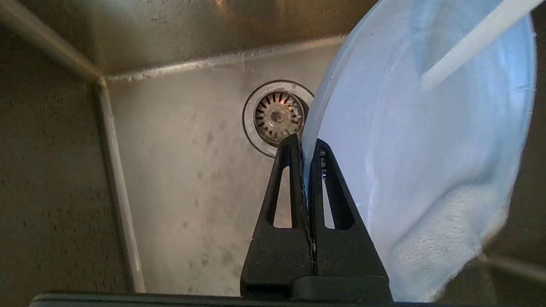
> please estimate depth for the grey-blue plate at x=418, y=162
about 18.6 cm
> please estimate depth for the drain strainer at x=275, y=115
about 41.3 cm
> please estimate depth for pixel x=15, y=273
about 18.5 cm
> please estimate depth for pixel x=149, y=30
about 31.3 cm
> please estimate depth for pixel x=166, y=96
about 38.9 cm
